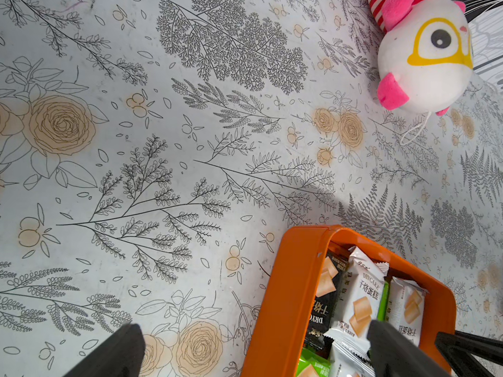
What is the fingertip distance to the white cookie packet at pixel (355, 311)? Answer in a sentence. From the end effector fingertips to the white cookie packet at pixel (355, 311) it is 16.3 cm.
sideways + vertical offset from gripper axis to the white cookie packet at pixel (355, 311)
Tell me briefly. Move 9.4 cm to the right and 9.9 cm down.
